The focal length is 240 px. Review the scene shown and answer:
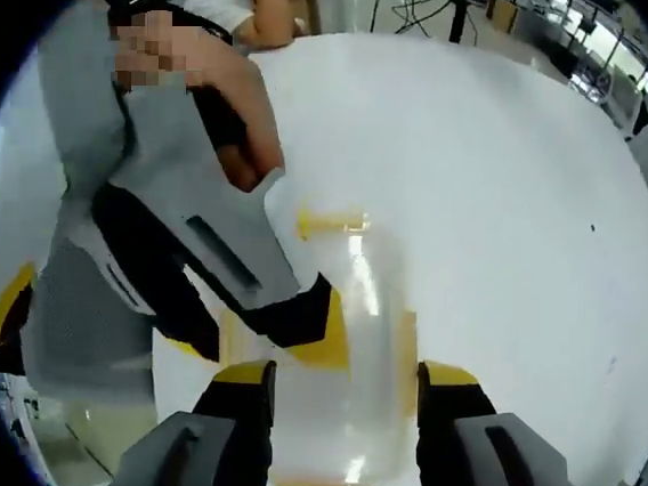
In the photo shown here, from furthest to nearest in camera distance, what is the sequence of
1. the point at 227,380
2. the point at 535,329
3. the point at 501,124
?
1. the point at 501,124
2. the point at 535,329
3. the point at 227,380

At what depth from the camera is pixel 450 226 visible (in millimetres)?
214

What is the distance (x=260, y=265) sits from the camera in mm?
56

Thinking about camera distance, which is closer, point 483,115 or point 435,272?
point 435,272

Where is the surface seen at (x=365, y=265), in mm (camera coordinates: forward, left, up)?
(212, -37, -20)

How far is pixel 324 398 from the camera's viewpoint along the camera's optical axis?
6.83 inches

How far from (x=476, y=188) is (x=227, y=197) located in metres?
0.265

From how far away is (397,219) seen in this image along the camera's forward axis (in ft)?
0.733

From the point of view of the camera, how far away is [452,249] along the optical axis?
8.10 inches

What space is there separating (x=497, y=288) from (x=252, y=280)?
225mm

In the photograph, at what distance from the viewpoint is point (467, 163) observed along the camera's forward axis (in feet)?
0.783

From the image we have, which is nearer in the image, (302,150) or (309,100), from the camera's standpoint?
(302,150)

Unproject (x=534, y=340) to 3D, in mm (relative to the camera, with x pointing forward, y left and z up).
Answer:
(159, -211, -95)

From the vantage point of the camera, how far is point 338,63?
344mm

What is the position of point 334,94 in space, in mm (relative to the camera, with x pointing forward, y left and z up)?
(305, -13, 218)

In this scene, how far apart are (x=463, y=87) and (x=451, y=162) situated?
0.203m

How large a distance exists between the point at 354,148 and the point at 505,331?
9.89 inches

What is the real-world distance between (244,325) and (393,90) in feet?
1.185

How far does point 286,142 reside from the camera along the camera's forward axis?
0.278m

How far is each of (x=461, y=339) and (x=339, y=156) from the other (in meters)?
0.224

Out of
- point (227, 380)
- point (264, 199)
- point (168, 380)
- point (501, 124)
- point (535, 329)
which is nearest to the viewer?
point (264, 199)

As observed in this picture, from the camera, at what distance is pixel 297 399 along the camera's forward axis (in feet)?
0.576

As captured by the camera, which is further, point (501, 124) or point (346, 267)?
point (501, 124)
